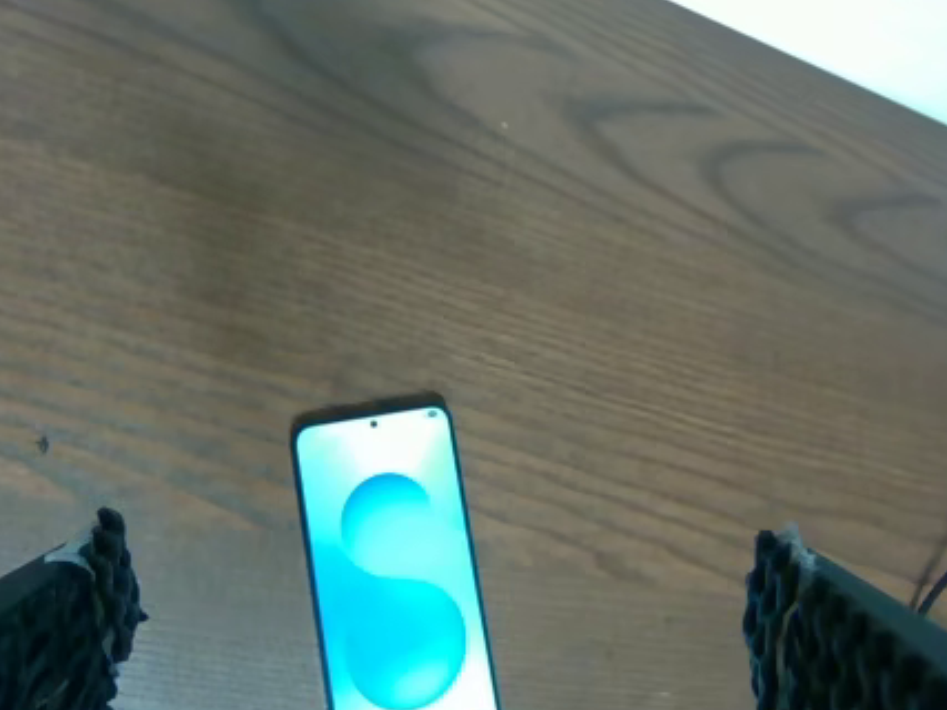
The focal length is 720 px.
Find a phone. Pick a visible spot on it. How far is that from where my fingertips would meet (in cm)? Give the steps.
Where the fingertips would meet: pixel (442, 582), depth ≈ 9.5 cm
Phone: pixel (402, 624), depth ≈ 31.3 cm
Forward = object depth − fingertip depth = 31.3 − 9.5 = 21.8 cm
Right of the fingertips ≈ -1.9 cm
Down from the fingertips ≈ 9.6 cm
Total distance = √(forward² + right² + down²) = √(21.8² + (-1.9)² + 9.6²) = 23.9 cm
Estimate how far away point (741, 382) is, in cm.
41.7
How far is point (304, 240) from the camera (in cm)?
34.0
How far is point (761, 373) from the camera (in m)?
0.424
